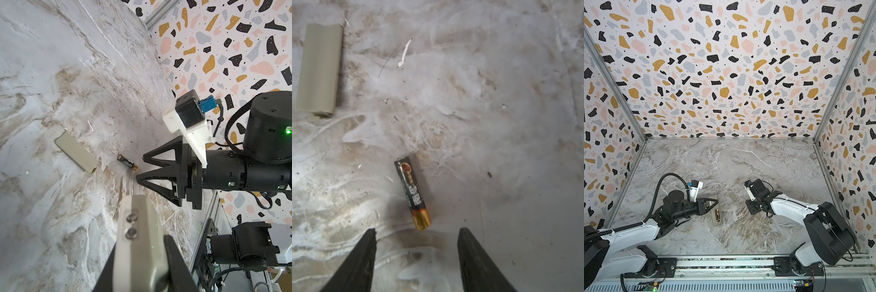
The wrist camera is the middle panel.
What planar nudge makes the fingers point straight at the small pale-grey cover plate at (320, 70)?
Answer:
Go 6.1cm to the left and 7.8cm up.
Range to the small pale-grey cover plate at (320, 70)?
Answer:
The small pale-grey cover plate at (320, 70) sits about 10.8cm away.
